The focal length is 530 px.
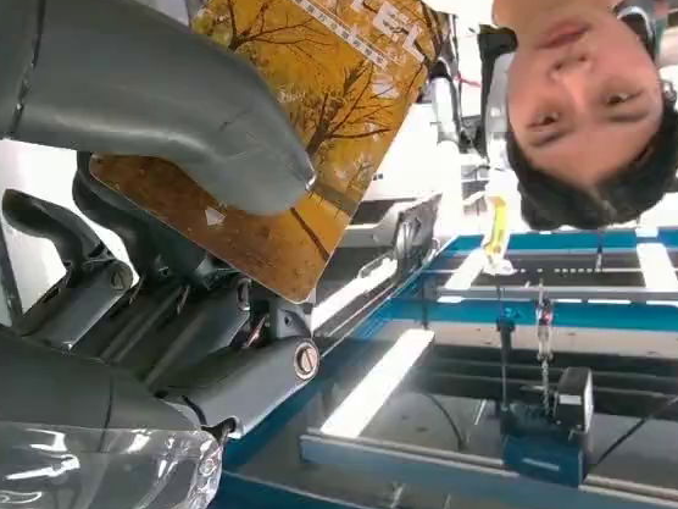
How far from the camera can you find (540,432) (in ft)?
6.505

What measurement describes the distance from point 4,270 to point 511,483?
3.282 metres

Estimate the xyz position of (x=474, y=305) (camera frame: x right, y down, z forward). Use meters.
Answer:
(1.159, 0.444, 4.748)

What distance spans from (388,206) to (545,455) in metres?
5.826

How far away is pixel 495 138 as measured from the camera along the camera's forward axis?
1880 millimetres

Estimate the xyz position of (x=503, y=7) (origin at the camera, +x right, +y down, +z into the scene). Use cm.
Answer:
(20.0, -30.5, 67.6)

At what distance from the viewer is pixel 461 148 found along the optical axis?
202.9 centimetres

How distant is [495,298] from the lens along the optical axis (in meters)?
4.708

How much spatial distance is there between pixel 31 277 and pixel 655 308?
4.413m

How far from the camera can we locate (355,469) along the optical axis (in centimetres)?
255.4

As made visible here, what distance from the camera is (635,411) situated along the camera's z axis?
3175mm

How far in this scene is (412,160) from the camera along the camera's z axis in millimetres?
7277

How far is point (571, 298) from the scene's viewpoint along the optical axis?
436.2 centimetres

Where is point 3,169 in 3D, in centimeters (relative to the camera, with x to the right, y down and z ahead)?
(-211.9, -54.2, 309.0)

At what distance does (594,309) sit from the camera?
4.280 metres

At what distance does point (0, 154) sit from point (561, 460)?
3.377 metres
